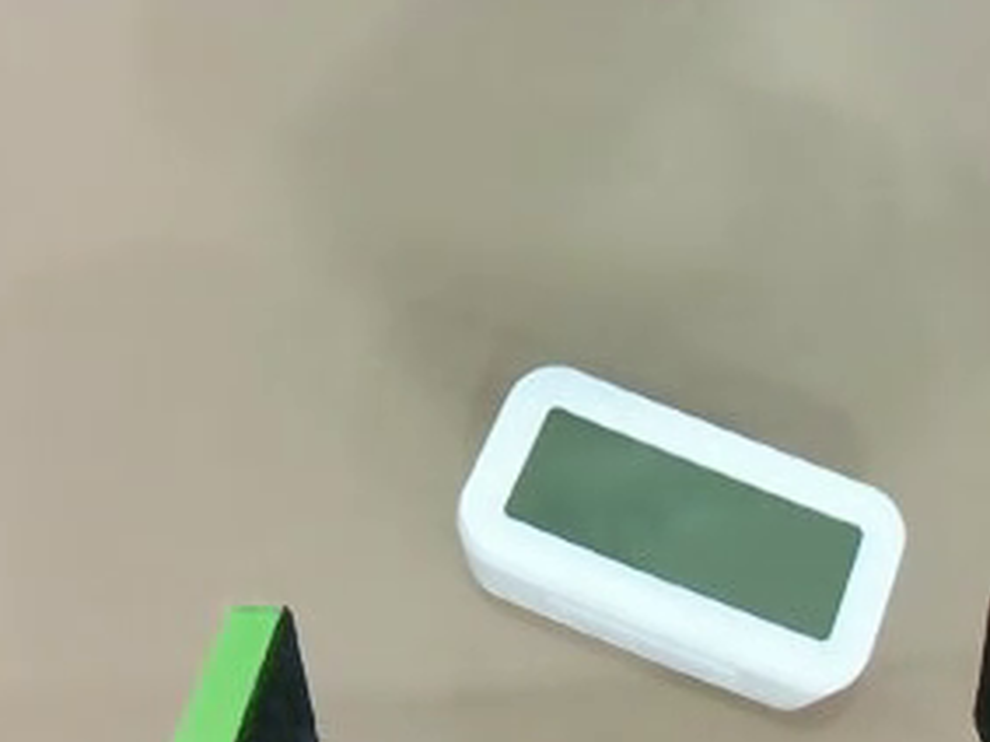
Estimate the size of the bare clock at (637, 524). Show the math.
Real size: about 13.6 cm
Endpoints: (477, 462), (882, 619)
Size in pixels = sqrt((882 - 477)^2 + (619 - 462)^2) = 434 px
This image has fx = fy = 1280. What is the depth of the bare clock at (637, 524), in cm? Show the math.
Distance from the camera = focal length * real size / size in pixels = 1280 * 13.6 / 434 = 40.1 cm
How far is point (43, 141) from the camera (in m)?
0.49
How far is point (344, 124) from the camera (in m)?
0.51
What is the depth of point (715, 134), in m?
0.52
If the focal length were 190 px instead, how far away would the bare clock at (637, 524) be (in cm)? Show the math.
Distance from the camera = focal length * real size / size in pixels = 190 * 13.6 / 434 = 6.0 cm
